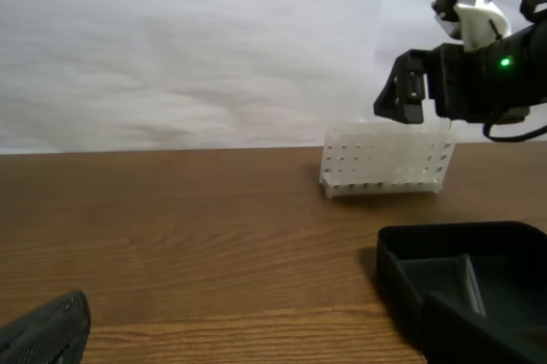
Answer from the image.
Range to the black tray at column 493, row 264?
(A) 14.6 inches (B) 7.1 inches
A
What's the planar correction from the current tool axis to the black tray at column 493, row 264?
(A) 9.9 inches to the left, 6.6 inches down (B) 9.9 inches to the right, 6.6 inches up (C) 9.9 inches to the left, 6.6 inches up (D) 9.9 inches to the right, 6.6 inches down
D
